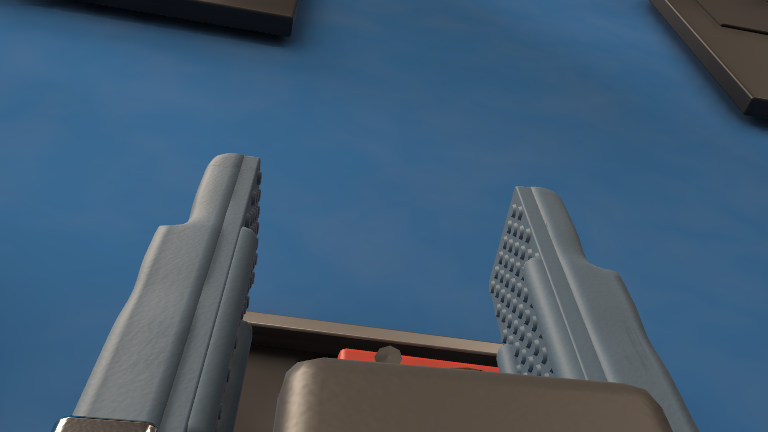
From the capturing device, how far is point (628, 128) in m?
0.428

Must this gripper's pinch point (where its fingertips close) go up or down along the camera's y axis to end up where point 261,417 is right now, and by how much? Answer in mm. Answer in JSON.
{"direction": "down", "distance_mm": 57}

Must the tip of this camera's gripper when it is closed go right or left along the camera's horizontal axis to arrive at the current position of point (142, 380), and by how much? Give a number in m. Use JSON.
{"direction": "left", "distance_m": 0.031}

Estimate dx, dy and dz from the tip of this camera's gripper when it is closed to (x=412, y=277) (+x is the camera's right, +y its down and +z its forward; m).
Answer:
(0.012, 0.023, 0.126)

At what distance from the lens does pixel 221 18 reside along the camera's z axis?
0.423 m

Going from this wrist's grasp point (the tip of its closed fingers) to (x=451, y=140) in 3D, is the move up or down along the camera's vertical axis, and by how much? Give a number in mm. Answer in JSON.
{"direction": "up", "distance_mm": 42}

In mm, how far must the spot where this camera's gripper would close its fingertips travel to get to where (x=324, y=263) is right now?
126

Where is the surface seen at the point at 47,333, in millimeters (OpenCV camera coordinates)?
(-110, 39, 229)

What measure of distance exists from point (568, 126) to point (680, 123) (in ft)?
0.284

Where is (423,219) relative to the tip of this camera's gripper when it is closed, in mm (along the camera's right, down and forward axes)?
(18, 0, 158)

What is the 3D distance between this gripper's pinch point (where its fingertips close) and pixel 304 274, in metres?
0.121

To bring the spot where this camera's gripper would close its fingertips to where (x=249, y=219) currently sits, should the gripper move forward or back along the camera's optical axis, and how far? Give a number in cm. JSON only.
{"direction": "back", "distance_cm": 2.8}

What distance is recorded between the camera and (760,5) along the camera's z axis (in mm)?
623

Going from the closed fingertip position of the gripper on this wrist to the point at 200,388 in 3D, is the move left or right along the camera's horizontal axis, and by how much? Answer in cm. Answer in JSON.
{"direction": "left", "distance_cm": 2.4}

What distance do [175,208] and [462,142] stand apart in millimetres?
160

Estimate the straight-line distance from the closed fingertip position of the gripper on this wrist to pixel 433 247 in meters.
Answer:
0.146

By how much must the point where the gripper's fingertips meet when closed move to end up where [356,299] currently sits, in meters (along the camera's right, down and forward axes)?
(-0.010, 0.030, 0.110)

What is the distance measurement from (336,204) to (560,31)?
1.016 feet

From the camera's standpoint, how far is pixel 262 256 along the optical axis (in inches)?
10.92

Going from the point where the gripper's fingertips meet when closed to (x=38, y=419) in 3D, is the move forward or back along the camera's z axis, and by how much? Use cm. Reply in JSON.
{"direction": "forward", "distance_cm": 4.6}
